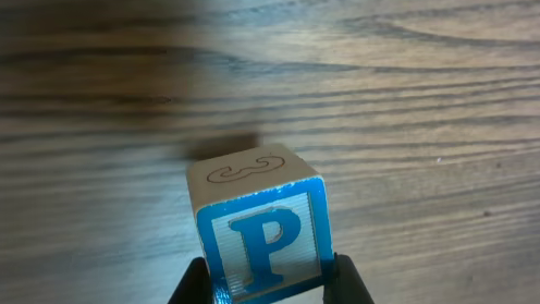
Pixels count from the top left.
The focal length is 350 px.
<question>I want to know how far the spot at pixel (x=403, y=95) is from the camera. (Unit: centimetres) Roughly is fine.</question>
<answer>about 13 cm</answer>
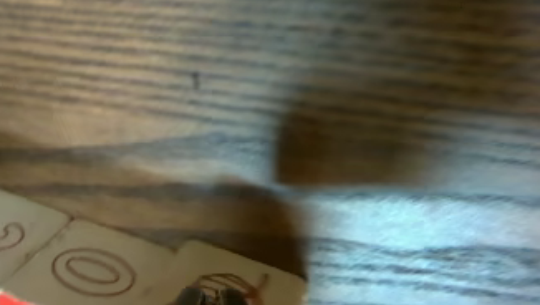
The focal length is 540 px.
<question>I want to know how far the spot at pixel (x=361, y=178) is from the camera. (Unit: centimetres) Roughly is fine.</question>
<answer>about 11 cm</answer>
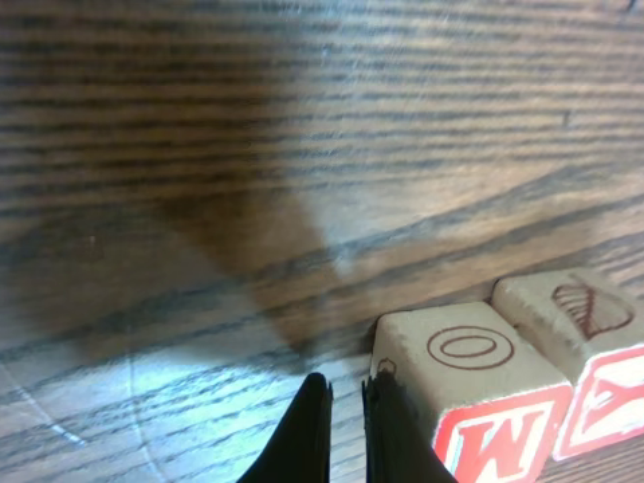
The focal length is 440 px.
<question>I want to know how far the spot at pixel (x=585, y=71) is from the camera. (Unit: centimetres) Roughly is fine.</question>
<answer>about 9 cm</answer>
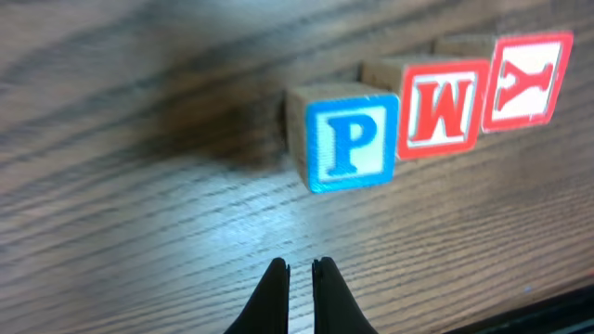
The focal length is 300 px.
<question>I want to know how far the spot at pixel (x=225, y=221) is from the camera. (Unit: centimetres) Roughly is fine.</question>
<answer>about 13 cm</answer>
